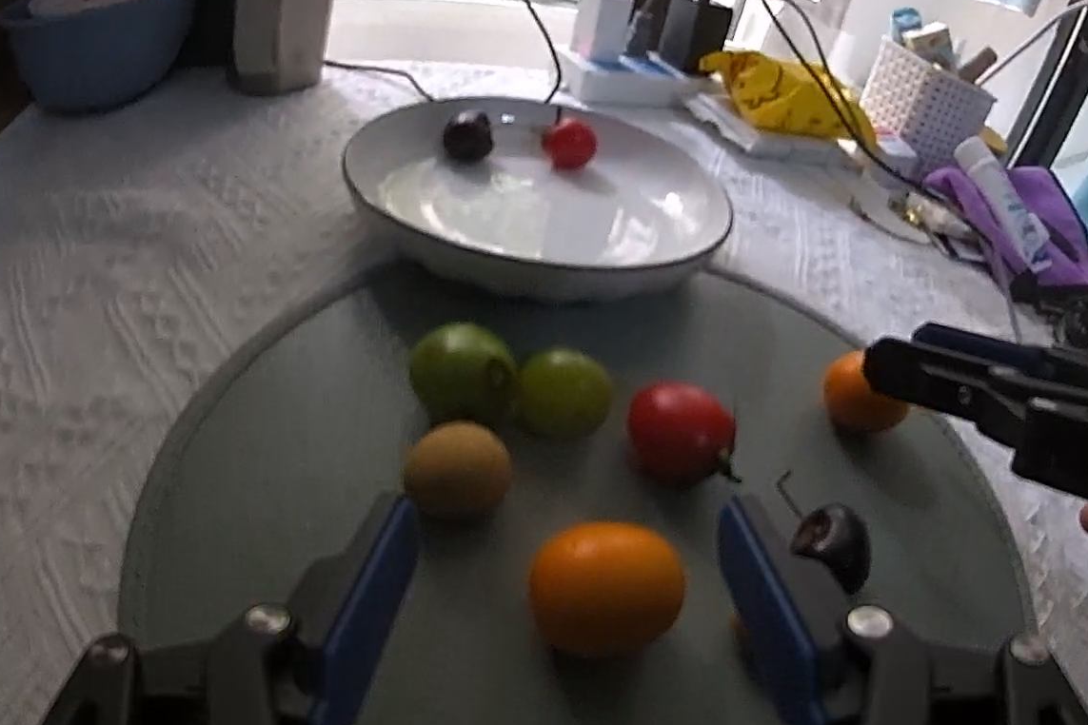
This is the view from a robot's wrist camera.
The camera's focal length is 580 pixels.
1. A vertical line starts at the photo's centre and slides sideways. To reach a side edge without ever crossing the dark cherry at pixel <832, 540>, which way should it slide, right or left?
left
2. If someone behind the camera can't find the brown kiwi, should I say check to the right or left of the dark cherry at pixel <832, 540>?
left
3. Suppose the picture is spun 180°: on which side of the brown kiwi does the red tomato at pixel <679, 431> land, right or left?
left
